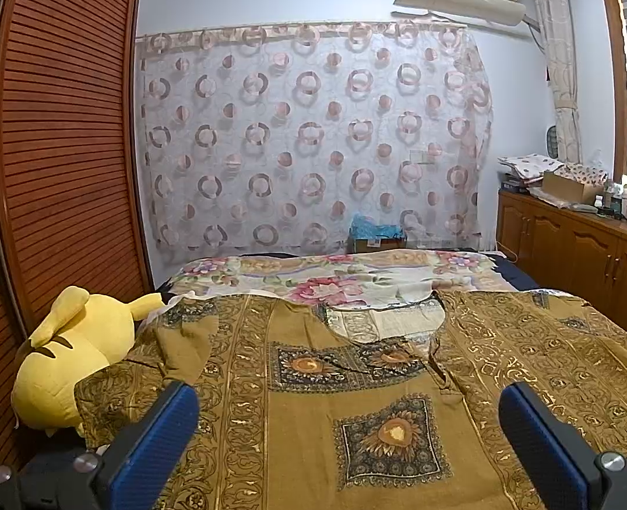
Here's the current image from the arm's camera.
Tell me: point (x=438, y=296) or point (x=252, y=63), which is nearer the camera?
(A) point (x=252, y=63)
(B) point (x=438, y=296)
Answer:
(B) point (x=438, y=296)
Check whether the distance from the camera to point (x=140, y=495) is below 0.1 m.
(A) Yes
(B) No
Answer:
(A) Yes
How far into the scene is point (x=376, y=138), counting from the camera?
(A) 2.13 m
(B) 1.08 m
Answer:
(A) 2.13 m
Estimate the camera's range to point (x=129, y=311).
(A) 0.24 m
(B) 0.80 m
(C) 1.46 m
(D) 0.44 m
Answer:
(B) 0.80 m
